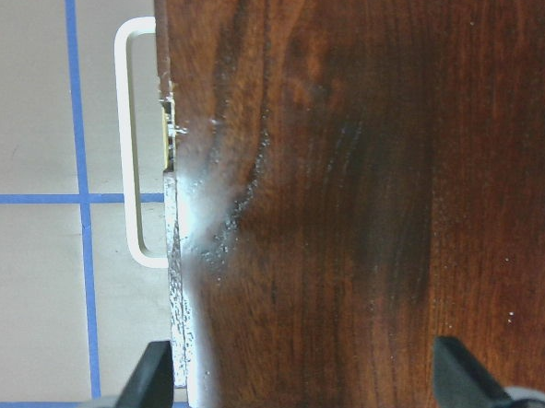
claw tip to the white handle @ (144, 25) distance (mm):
222
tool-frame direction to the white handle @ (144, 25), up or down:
up
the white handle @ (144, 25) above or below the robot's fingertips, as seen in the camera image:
above
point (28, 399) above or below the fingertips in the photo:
below
